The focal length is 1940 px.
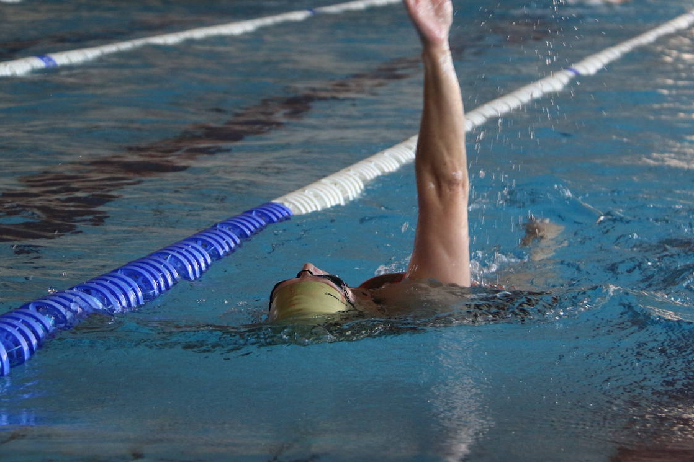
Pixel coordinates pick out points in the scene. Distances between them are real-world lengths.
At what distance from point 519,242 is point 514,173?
1.67 meters

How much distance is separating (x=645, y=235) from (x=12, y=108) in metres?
4.78

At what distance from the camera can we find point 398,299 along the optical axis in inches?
195

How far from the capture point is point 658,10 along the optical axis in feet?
65.9

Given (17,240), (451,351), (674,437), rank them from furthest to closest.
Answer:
1. (17,240)
2. (451,351)
3. (674,437)

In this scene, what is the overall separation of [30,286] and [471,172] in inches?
134

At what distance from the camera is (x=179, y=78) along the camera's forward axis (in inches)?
503

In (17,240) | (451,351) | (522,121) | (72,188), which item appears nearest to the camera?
(451,351)

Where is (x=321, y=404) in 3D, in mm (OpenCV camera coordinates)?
(-52, 357, 3991)

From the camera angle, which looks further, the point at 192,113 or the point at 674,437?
the point at 192,113

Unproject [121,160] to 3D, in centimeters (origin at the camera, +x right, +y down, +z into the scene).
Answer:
(-102, -32, 881)

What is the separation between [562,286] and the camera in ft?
19.3

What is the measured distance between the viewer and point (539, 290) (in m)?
5.74

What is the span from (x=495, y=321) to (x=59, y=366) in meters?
1.12

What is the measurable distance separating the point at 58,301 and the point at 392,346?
3.30ft

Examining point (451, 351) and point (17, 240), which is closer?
point (451, 351)

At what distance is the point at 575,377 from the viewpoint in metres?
4.24

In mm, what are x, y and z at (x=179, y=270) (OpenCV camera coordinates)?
(-516, 120, 5968)

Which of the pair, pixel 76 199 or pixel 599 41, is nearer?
pixel 76 199

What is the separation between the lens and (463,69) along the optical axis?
14.0m

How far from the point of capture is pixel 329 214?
749 cm

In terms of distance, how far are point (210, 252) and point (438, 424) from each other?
2684 mm

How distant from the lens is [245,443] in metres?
3.59
